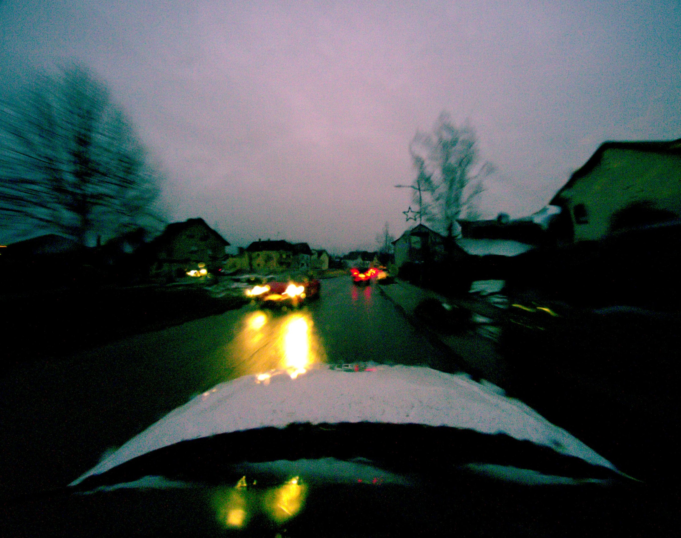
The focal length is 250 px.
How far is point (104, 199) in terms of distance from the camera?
970 cm

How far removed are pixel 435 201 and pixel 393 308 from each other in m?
4.27

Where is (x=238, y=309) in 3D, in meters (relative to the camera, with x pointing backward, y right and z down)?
(-9.63, -4.03, 1.56)

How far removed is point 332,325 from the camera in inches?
273

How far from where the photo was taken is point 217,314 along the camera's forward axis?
29.0 ft

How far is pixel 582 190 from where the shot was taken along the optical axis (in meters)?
19.7

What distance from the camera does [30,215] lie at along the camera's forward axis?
28.3 ft

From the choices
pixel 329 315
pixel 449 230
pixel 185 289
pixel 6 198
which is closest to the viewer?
pixel 449 230

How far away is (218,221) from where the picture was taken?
55.3 feet

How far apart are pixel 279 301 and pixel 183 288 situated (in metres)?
8.65

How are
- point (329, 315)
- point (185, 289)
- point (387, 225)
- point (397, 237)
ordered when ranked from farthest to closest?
point (397, 237)
point (387, 225)
point (185, 289)
point (329, 315)

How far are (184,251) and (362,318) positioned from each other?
51.6 metres

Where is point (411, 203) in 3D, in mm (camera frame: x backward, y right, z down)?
(-7174, 1872, -1789)

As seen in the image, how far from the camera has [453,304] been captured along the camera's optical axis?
25.3ft

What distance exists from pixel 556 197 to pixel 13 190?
106 ft

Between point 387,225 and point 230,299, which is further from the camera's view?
point 387,225

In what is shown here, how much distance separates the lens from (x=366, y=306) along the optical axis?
997 centimetres

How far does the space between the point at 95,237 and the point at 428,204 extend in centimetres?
1273

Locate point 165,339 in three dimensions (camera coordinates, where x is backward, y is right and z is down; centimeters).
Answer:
(-566, -399, 159)

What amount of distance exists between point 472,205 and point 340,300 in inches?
274

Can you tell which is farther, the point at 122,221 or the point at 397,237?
the point at 397,237

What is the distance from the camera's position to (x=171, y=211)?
35.9ft

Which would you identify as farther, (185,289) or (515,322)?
(185,289)
